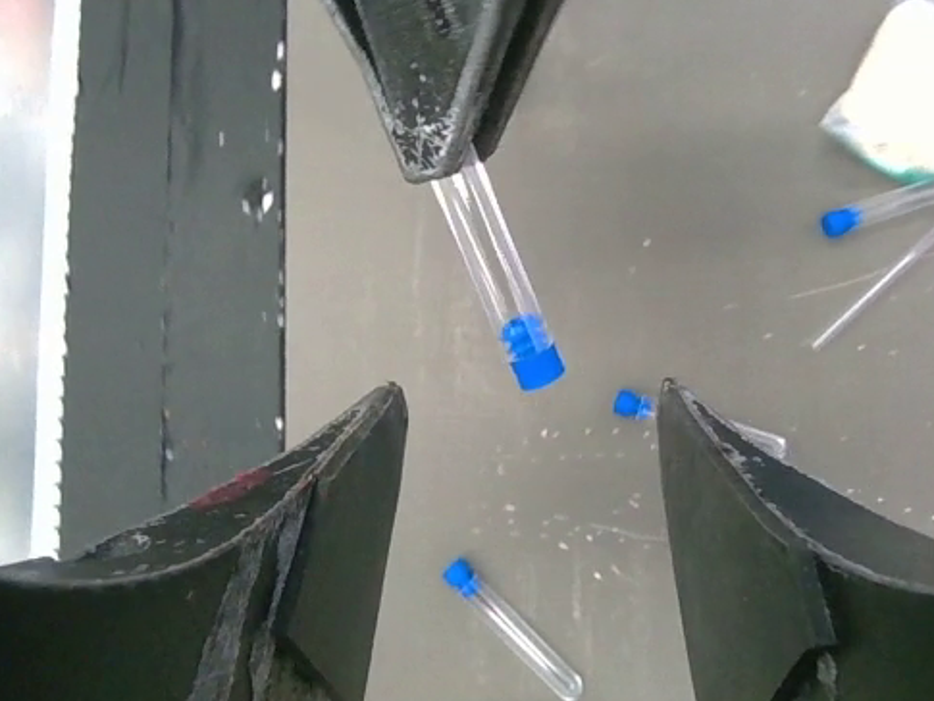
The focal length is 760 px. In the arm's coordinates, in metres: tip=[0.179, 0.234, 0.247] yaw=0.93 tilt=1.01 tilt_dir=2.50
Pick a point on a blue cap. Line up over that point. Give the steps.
Blue cap: at (840, 220)
Spot straight below the gripper: (538, 406)
Offset right in the image ≈ 0.154 m
Offset up in the image ≈ 0.095 m
Image right, in the arm's axes = (cos(yaw), sin(yaw)) = (cos(0.93), sin(0.93)) = (0.598, 0.802)
Image up, in the arm's axes = (-sin(yaw), cos(yaw)) = (-0.802, 0.598)
Move = offset right × image right + offset up × image up = 0.154 × (0.598, 0.802) + 0.095 × (-0.802, 0.598) = (0.016, 0.180) m
Goal = tip + move = (0.179, 0.234) + (0.016, 0.180) = (0.195, 0.414) m
Length of the move = √(0.016² + 0.180²) = 0.181 m
Lined up before the move (within 0.02 m)? 0.181 ≥ 0.02, so no
